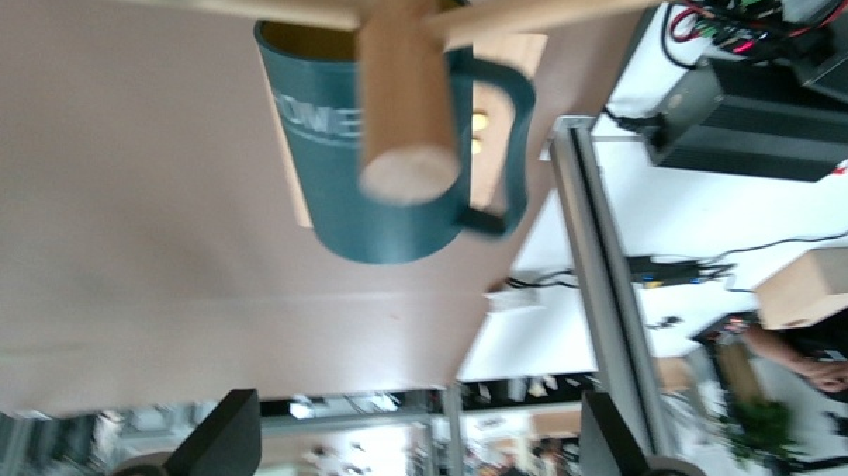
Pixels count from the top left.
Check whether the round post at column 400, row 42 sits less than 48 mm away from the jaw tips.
No.
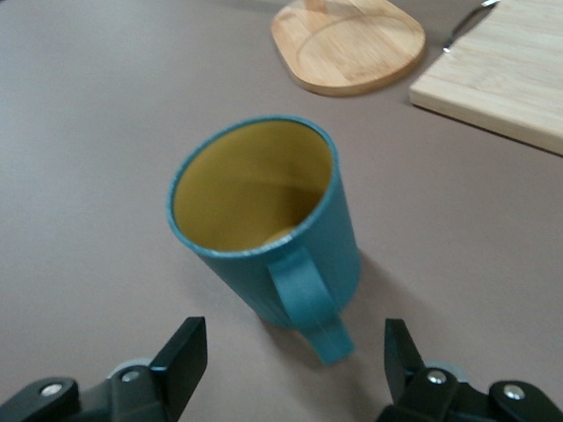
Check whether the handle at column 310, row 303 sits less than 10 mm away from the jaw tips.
No.
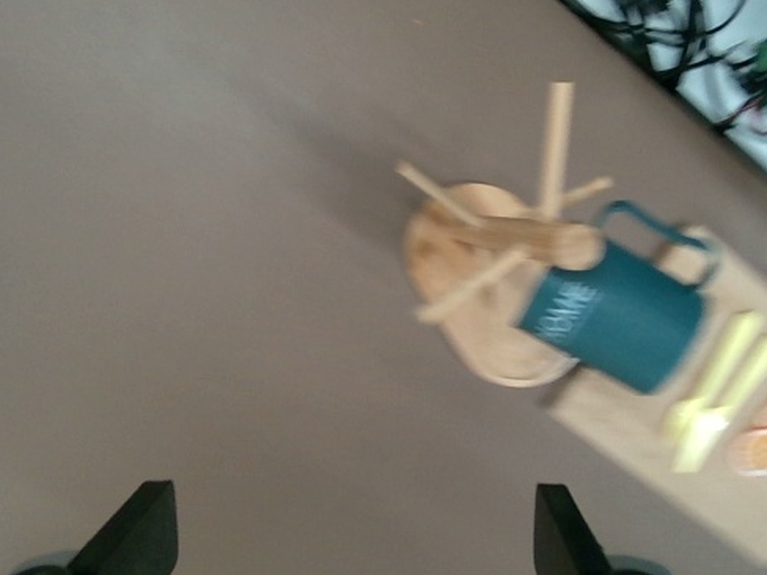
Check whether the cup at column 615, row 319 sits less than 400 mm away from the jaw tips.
Yes.
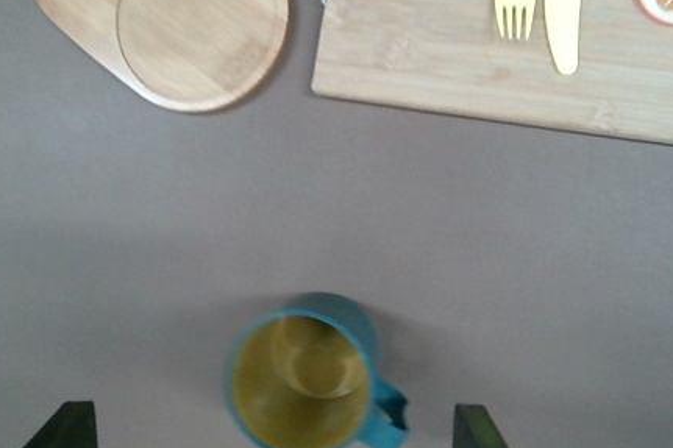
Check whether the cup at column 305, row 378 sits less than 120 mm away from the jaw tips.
No.
